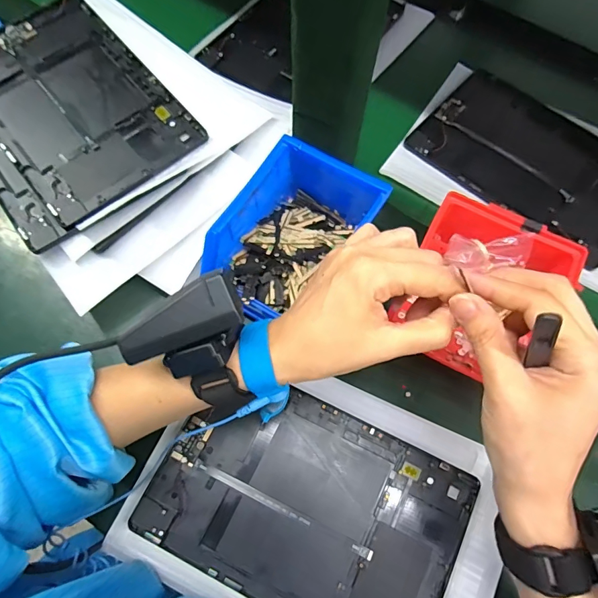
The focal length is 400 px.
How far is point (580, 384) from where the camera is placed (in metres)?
0.187

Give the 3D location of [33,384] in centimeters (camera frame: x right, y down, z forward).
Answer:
(-16.1, 5.3, 23.9)

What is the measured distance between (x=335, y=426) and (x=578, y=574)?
0.595ft

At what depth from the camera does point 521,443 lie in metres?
0.197

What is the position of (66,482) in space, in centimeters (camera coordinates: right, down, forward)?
(-14.3, 11.4, 23.7)

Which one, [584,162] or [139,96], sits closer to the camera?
[139,96]

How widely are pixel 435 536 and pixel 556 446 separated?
158 mm

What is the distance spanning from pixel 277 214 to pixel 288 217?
0.011 metres

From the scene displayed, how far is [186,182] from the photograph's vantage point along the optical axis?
0.388 metres

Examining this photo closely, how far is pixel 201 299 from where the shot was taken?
0.221 metres

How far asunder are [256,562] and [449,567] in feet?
0.483

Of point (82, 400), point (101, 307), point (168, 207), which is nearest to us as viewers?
point (82, 400)

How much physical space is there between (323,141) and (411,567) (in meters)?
0.347

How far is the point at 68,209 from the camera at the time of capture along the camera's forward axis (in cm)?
36.4

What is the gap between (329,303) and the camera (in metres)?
0.226

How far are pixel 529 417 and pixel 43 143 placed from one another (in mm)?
445

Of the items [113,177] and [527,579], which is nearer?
[527,579]

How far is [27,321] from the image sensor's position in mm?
373

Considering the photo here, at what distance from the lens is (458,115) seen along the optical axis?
480mm

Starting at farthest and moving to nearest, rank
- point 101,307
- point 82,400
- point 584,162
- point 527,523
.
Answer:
point 584,162 → point 101,307 → point 82,400 → point 527,523

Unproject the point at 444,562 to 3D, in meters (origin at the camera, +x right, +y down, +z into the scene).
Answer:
(0.111, 0.202, 0.290)

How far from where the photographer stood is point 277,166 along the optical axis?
360 millimetres

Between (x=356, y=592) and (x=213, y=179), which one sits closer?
(x=356, y=592)
